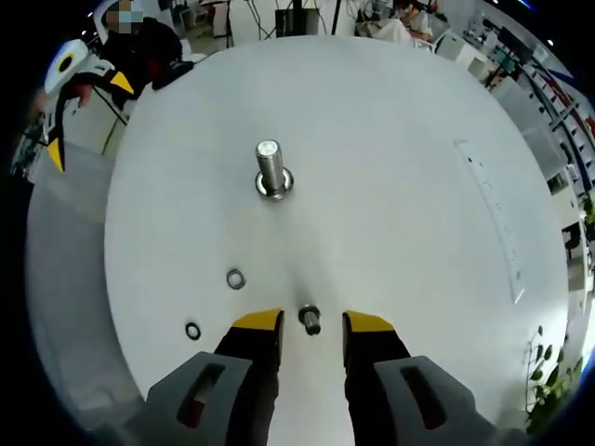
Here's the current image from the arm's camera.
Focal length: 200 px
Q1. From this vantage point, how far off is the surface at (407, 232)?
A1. ~7.5 in

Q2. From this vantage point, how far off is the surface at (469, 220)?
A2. ~7.8 in

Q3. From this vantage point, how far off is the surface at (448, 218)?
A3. ~7.7 in

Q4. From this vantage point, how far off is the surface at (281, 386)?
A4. ~5.6 in

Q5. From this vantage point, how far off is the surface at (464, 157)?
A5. ~9.1 in

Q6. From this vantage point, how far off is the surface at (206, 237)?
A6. ~7.2 in

